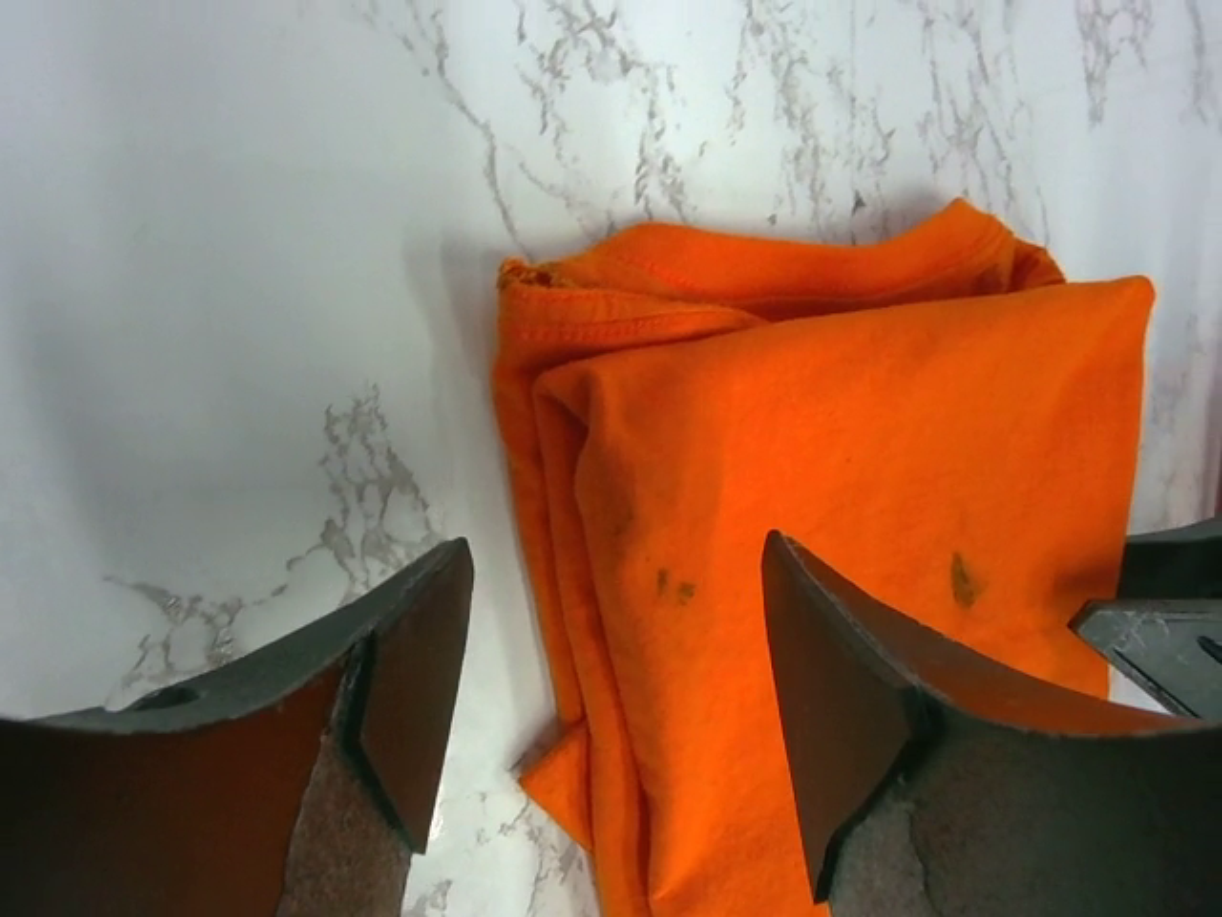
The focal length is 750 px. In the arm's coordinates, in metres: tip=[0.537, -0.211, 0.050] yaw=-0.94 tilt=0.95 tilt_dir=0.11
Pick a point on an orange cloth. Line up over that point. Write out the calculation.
Orange cloth: at (913, 402)
Where the gripper would land: (561, 538)
Offset right in the picture ~ 0.097 m
Offset up in the picture ~ 0.029 m
Picture right, in the arm's axes = (cos(yaw), sin(yaw)) = (cos(-0.94), sin(-0.94)) = (0.590, -0.808)
Picture up, in the arm's axes = (-sin(yaw), cos(yaw)) = (0.808, 0.590)
Move = offset right * picture right + offset up * picture up = 0.097 * (0.590, -0.808) + 0.029 * (0.808, 0.590) = (0.081, -0.061) m
Goal = tip + move = (0.537, -0.211) + (0.081, -0.061) = (0.618, -0.272) m
Length of the move = sqrt(0.081**2 + (-0.061)**2) = 0.101 m
Lined up to begin with (within 0.02 m)? 0.101 >= 0.02, so no
